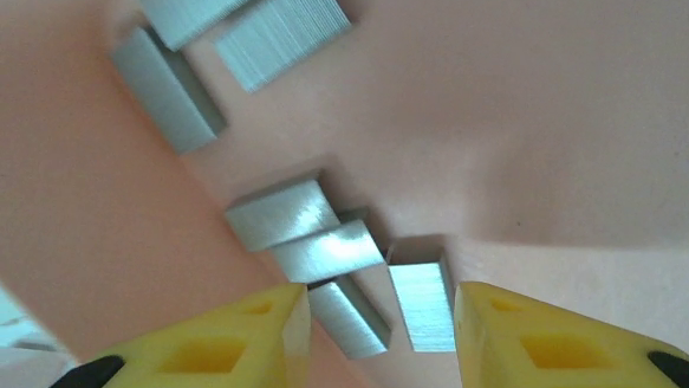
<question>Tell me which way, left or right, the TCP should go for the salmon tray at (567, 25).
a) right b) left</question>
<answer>a) right</answer>
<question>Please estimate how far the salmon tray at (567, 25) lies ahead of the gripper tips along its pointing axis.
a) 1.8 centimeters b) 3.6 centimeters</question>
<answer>a) 1.8 centimeters</answer>
